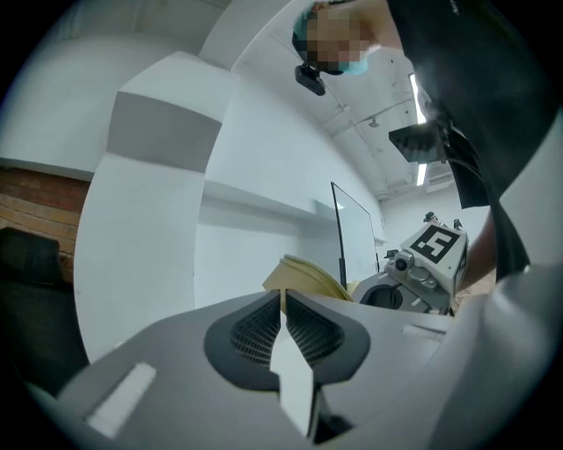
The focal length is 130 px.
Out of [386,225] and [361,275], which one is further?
[386,225]

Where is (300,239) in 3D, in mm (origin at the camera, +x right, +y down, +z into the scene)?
(157, 133, 1080)

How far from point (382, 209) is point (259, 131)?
17.360ft

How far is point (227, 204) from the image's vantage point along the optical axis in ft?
2.387

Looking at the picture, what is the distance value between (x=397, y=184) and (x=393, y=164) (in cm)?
113.6

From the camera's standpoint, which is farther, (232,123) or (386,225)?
(386,225)

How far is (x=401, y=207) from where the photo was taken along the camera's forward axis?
12.387 feet

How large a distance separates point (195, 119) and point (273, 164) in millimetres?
529

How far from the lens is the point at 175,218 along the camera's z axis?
1.251 ft

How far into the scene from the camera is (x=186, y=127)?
0.344 metres

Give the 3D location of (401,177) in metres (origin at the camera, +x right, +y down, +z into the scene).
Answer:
(3.716, -1.436, 3.164)

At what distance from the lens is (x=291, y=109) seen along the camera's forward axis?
1.252 meters

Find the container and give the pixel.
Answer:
(303,274)

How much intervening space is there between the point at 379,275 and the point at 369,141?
3219 millimetres

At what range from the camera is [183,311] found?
12.76 inches

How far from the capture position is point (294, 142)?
3.538 ft

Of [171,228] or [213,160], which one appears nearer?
[171,228]

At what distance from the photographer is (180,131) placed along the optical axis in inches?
13.49
